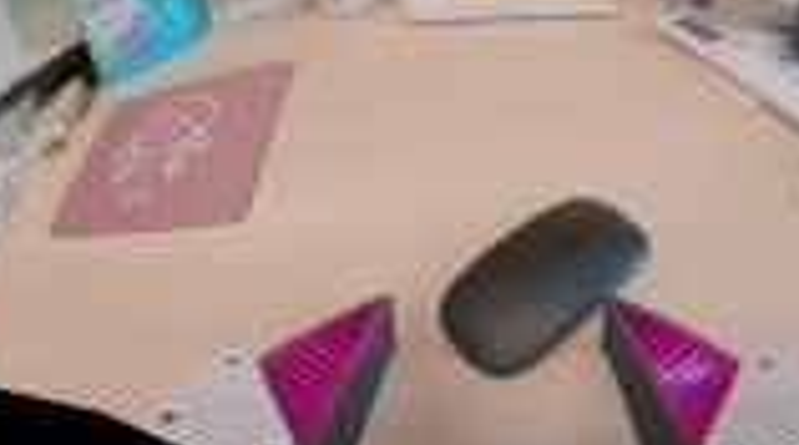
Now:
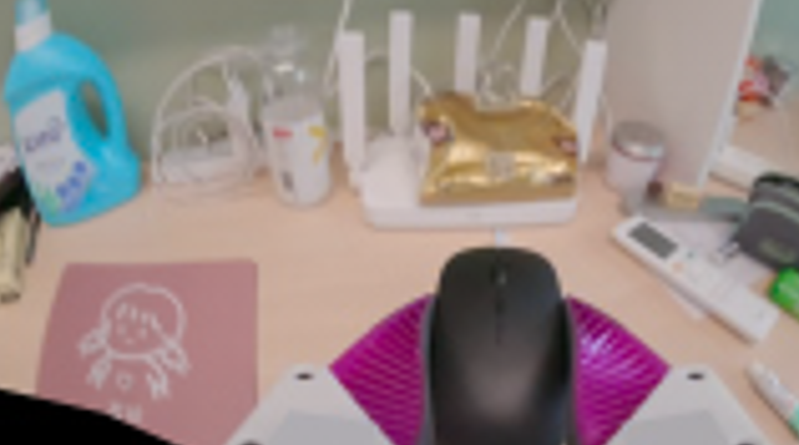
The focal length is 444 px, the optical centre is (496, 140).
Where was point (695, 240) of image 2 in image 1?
[745, 36]
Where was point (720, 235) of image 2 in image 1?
[774, 41]
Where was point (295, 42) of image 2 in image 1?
out of view
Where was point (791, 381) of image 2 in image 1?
out of view
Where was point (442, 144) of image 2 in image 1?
out of view
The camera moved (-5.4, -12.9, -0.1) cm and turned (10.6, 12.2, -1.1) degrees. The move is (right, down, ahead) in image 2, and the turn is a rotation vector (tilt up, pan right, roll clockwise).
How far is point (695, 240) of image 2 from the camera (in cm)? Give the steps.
In image 1: (745, 36)
Lens distortion: too large to triangulate
Depth ~ 44.5 cm
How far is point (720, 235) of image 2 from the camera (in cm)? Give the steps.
In image 1: (774, 41)
Lens distortion: too large to triangulate
Depth ~ 45.5 cm
